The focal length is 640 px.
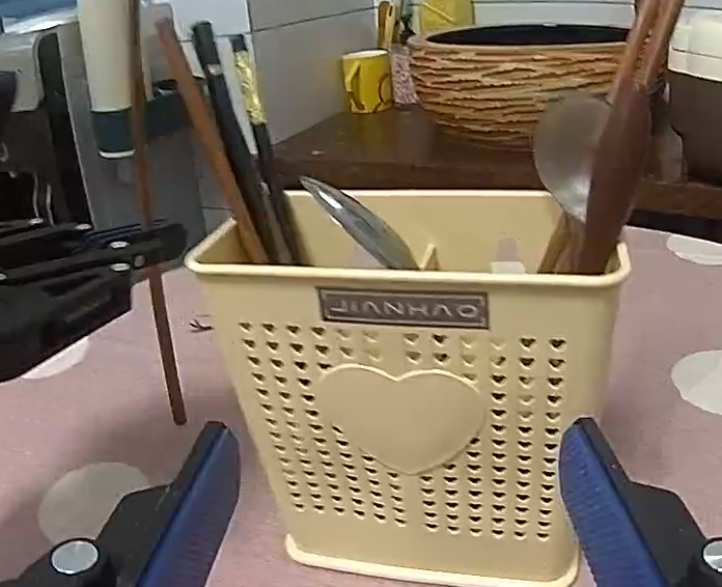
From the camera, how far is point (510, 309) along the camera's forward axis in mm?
181

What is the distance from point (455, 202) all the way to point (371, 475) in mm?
109

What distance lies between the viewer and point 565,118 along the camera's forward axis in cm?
20.3

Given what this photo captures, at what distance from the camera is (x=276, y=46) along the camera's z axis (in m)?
0.96

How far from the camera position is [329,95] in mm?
1103

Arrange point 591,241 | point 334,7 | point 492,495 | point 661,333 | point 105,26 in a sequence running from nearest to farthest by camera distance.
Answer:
1. point 591,241
2. point 492,495
3. point 661,333
4. point 105,26
5. point 334,7

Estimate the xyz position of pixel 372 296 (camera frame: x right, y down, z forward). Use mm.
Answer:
(4, 1, 192)

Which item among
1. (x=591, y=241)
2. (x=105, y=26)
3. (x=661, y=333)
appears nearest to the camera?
(x=591, y=241)

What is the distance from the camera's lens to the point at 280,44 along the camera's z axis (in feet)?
3.16

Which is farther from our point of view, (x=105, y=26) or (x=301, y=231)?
(x=105, y=26)

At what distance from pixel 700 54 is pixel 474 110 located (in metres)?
0.30

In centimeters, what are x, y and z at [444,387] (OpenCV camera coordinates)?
(2.6, 3.0, 20.1)

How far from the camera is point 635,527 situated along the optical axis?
0.09 metres

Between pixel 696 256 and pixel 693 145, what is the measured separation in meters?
0.22

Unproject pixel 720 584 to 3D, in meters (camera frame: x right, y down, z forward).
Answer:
(0.047, 0.039, 0.068)

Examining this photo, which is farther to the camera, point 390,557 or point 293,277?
point 390,557

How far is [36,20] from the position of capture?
32.11 inches

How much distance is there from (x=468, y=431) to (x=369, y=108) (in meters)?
0.98

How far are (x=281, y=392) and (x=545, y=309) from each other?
0.325 feet

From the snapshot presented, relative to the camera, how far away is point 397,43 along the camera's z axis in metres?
1.13

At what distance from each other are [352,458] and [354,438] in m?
0.01

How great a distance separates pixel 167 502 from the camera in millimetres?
97
